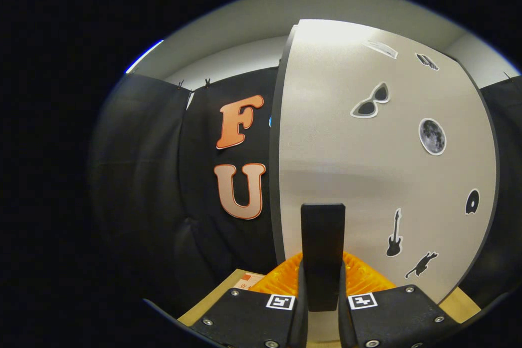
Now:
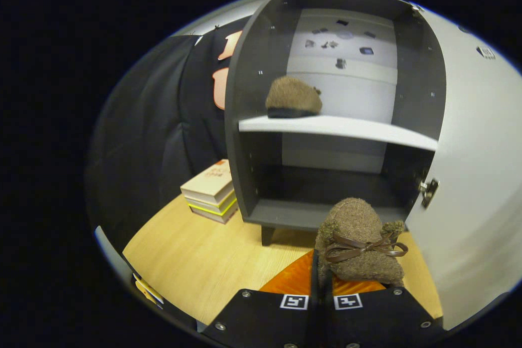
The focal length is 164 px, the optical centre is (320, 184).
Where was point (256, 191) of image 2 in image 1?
hidden
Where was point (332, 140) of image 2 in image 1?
hidden
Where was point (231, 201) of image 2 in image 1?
hidden
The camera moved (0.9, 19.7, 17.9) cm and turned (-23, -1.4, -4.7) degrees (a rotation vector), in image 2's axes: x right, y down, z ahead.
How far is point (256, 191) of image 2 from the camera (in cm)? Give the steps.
Same point in image 1: hidden, so can't triangulate
Depth by eye ≈ 31.0 cm
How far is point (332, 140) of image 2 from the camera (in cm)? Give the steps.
Same point in image 1: hidden, so can't triangulate
Depth by eye ≈ 45.7 cm
